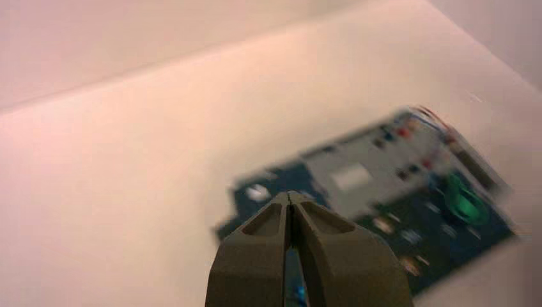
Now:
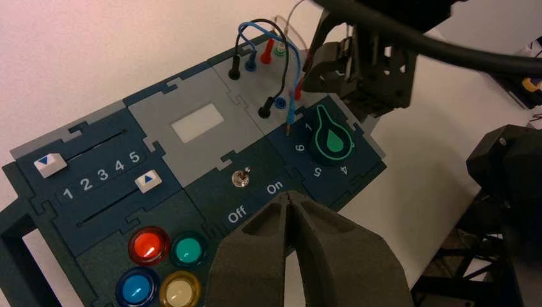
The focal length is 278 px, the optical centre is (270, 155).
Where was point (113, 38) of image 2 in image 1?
[278, 108]
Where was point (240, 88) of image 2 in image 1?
[381, 153]
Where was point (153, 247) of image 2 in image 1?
hidden
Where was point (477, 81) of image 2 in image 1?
out of view
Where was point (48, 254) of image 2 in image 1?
hidden
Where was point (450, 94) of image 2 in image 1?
out of view
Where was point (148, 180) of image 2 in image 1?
hidden
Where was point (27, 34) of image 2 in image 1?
[227, 103]
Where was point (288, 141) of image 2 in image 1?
[422, 200]
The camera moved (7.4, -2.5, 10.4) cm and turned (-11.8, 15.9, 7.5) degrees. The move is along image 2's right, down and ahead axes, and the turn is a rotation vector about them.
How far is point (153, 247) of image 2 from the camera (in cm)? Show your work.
Same point in image 1: hidden, so can't triangulate
Depth by eye ≈ 22.8 cm
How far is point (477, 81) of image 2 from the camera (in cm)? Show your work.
Same point in image 1: out of view, so can't triangulate
Depth by eye ≈ 53.3 cm
